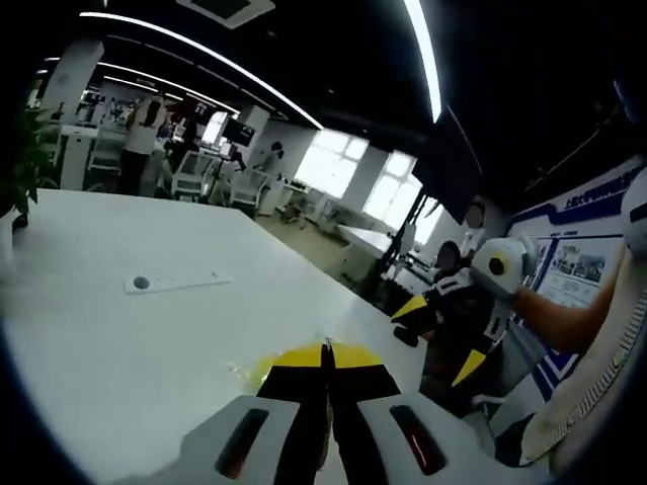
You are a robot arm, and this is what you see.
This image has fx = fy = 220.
Query: I need to know which is nearer the camera, the spot at (x=390, y=171) or the spot at (x=242, y=357).
Result: the spot at (x=242, y=357)
Query: The spot at (x=405, y=153) vs the spot at (x=152, y=277): how much deeper into the scene is the first?
Result: around 4.28 meters
Query: Measure how much further back the spot at (x=308, y=138) is relative to the spot at (x=197, y=192).
Result: around 3.30 meters
Query: What's the range from the camera to the spot at (x=292, y=223)?
Result: around 4.78 meters
Query: How far off is the spot at (x=405, y=153) from the spot at (x=308, y=138)?
Result: around 2.79 meters
Query: If you stretched a string from the spot at (x=152, y=277) straight to the spot at (x=390, y=171), how long would it be?
Result: around 5.20 meters
